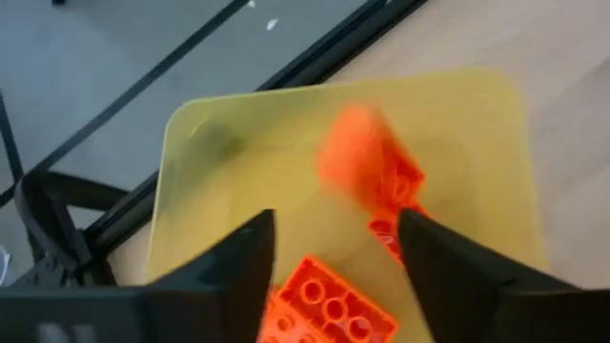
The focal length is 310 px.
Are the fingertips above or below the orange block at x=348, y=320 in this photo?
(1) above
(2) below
1
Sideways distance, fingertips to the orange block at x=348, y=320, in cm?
right by 1.1 cm
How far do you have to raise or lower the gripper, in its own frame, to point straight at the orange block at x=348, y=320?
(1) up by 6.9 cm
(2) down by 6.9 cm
2
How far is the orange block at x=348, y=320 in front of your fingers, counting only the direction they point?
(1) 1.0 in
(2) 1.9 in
1
